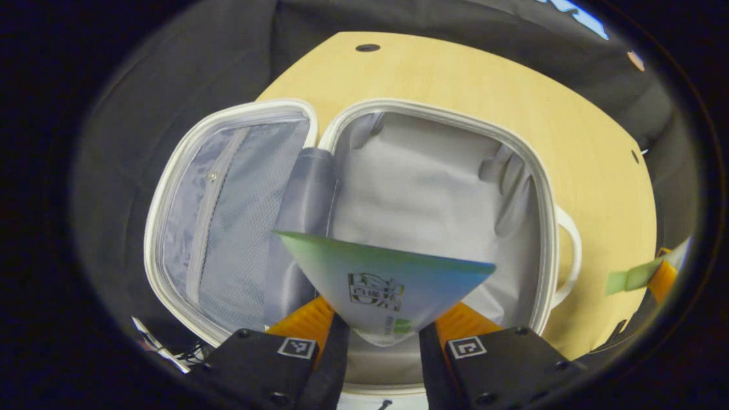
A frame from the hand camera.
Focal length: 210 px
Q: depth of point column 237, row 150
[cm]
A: Approximately 22 centimeters
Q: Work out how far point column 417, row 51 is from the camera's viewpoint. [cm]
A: Approximately 38 centimeters
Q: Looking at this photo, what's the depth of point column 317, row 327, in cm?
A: Approximately 9 centimeters
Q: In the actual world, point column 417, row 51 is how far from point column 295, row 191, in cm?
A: Approximately 51 centimeters
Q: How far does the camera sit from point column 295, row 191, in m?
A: Approximately 0.17 meters
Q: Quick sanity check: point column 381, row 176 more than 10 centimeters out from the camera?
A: Yes
